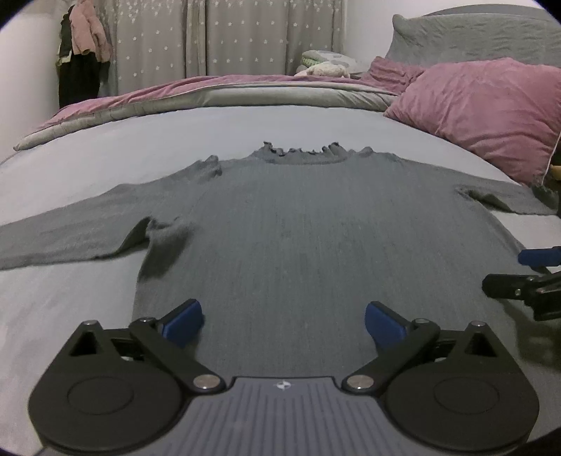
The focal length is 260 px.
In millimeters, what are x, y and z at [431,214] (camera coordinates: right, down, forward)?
(163, -31, 254)

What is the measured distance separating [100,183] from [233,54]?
7.094 feet

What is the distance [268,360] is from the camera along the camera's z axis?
126 mm

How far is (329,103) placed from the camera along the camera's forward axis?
874 millimetres

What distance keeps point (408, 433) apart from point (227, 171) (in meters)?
0.329

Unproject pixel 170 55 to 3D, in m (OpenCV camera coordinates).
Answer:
(-0.958, -1.603, 1.672)

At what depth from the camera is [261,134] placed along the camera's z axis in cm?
49.3

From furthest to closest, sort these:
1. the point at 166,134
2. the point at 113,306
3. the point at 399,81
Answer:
the point at 399,81
the point at 166,134
the point at 113,306

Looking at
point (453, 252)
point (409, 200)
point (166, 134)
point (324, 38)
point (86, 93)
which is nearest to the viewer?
point (453, 252)

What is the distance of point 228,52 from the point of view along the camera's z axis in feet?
5.876

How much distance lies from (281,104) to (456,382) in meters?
0.978

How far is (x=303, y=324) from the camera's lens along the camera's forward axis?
0.475 feet

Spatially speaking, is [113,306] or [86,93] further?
[86,93]

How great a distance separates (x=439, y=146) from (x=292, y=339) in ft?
2.103

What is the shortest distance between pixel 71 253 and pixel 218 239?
0.147 m

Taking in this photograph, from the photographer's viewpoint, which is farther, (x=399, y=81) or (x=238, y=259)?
(x=399, y=81)

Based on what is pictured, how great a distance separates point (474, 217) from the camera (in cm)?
25.4

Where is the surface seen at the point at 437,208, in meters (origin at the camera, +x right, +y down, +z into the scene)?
(0.181, -0.040, 0.267)

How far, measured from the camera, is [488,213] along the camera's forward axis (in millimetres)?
259

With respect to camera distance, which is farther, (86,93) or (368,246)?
(86,93)

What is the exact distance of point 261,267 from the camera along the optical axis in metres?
0.182

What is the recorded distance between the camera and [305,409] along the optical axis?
4.9cm

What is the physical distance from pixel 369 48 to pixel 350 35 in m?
0.387
